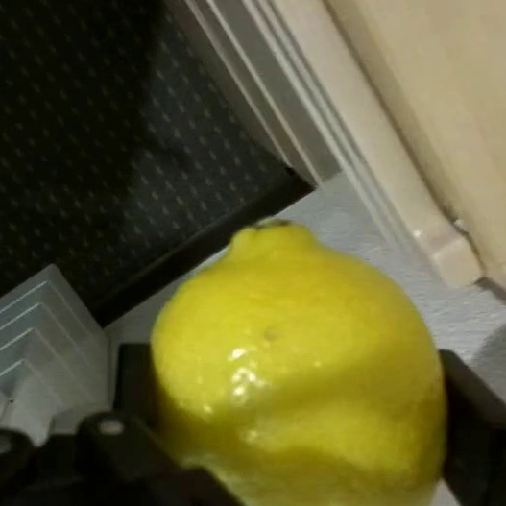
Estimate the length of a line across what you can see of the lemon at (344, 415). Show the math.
Real span ≈ 6.6 cm
Endpoints: (178, 290), (435, 483)
Span in the image = √((435 - 178)² + (483 - 290)²) = 321 px
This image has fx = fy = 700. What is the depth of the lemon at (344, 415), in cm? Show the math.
Distance from the camera = focal length × real span / span in the image = 700 × 6.6 / 321 = 14.4 cm
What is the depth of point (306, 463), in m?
0.132
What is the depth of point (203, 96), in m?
1.003
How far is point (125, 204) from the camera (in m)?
1.056
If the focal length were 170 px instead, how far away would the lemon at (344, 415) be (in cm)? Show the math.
Distance from the camera = focal length × real span / span in the image = 170 × 6.6 / 321 = 3.5 cm
